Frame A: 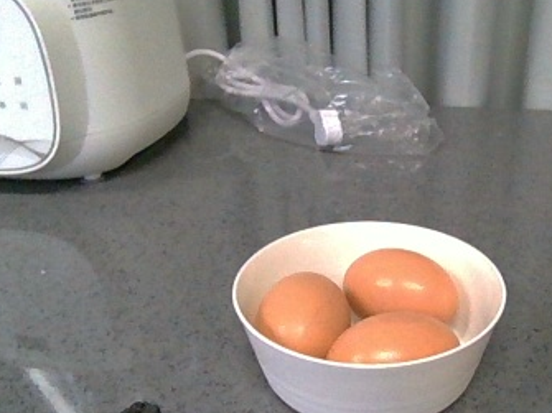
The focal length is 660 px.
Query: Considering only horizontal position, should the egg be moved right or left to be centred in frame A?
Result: Left.
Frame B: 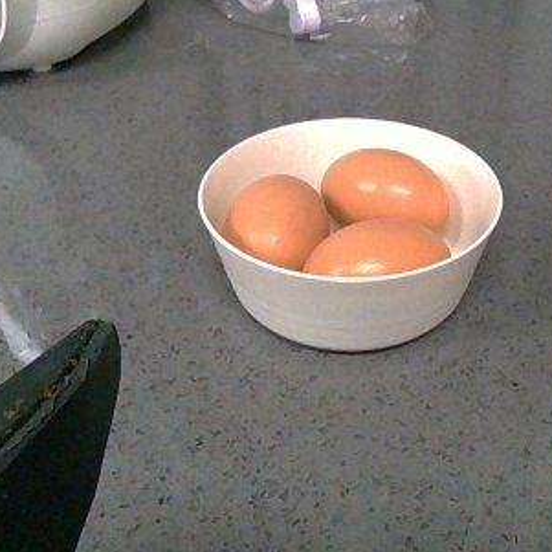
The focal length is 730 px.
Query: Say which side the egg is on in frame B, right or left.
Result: Right.
